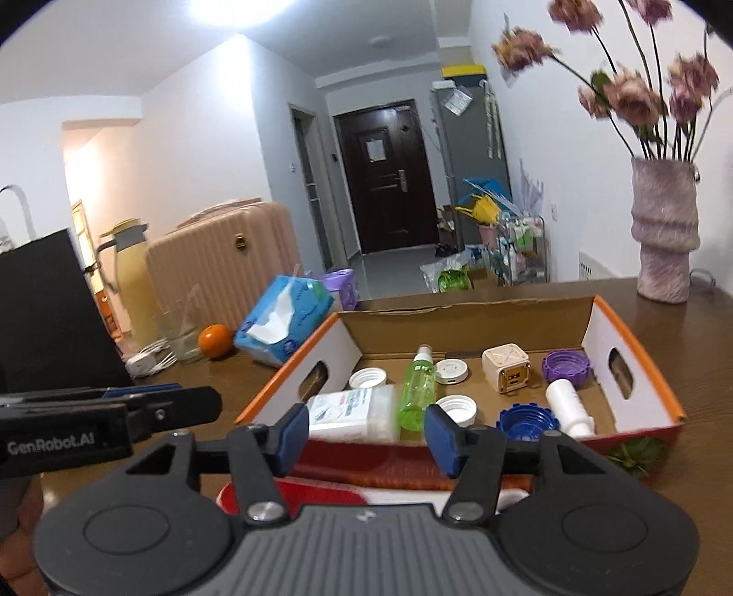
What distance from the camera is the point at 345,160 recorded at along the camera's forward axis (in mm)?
4432

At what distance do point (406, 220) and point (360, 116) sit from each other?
65.99 inches

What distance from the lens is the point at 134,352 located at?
0.685m

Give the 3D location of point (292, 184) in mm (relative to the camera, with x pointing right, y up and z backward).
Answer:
(-729, 1413, -3039)

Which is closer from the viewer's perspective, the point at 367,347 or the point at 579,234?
the point at 367,347

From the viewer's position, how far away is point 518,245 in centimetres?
183.3

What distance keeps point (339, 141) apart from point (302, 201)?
5.719 ft

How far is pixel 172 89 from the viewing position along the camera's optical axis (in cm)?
227.8

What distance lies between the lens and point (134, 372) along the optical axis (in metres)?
0.550

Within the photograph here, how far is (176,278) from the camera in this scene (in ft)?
1.932

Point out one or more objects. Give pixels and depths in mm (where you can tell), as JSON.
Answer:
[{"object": "clear flat container", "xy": [352, 410]}, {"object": "open cardboard box", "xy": [462, 321], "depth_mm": 393}, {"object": "blue cap", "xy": [527, 419], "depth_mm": 270}, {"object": "green spray bottle", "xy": [418, 389], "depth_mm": 319}, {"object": "white bottle", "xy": [568, 408], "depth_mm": 246}, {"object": "purple cap", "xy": [566, 365], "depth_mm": 308}]

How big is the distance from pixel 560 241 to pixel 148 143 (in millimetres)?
3701

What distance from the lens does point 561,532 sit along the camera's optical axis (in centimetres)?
4.5

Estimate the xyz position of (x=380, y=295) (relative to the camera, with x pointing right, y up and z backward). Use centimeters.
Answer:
(11.8, 33.0, -320.8)

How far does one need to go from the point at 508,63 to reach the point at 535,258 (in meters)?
1.815

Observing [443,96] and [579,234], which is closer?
[579,234]

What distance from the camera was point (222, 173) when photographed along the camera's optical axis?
257.9cm

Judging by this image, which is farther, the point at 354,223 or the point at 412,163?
the point at 354,223
